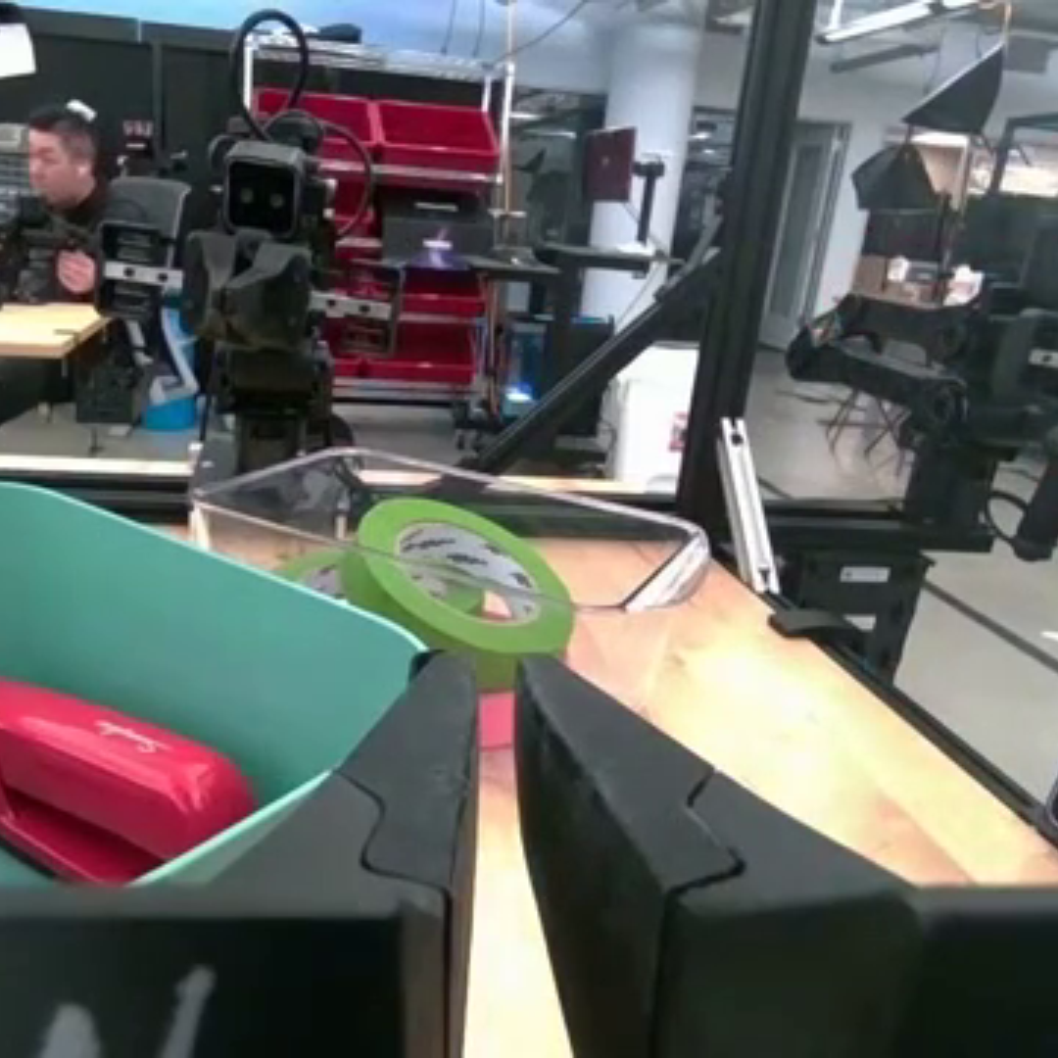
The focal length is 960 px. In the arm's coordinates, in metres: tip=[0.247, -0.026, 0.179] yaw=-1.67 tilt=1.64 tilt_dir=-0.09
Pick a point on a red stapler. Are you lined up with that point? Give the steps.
Red stapler: pixel (95, 792)
Going straight down, the gripper lands: below the image
Error right in the image: about -0.109 m
Error up in the image: about 0.191 m
Image right, in the arm's axes = (cos(yaw), sin(yaw)) = (cos(-1.67), sin(-1.67)) = (-0.099, -0.995)
Image up, in the arm's axes = (-sin(yaw), cos(yaw)) = (0.995, -0.099)
Move = error right * image right + error up * image up = -0.109 * (-0.099, -0.995) + 0.191 * (0.995, -0.099) = (0.201, 0.090) m
Goal = tip + move = (0.247, -0.026) + (0.201, 0.090) = (0.448, 0.064) m
Distance to move = sqrt(0.201^2 + 0.090^2) = 0.220 m
Lined up (within 0.02 m)? 0.220 >= 0.02, so no
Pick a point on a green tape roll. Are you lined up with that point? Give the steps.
Green tape roll: pixel (421, 530)
Going straight down, the gripper lands: below the image
Error right in the image: about -0.001 m
Error up in the image: about 0.394 m
Image right, in the arm's axes = (cos(yaw), sin(yaw)) = (cos(-1.67), sin(-1.67)) = (-0.099, -0.995)
Image up, in the arm's axes = (-sin(yaw), cos(yaw)) = (0.995, -0.099)
Move = error right * image right + error up * image up = -0.001 * (-0.099, -0.995) + 0.394 * (0.995, -0.099) = (0.392, -0.038) m
Goal = tip + move = (0.247, -0.026) + (0.392, -0.038) = (0.639, -0.064) m
Distance to move = sqrt(0.392^2 + (-0.038)^2) = 0.394 m
Lined up (within 0.02 m)? 0.394 >= 0.02, so no
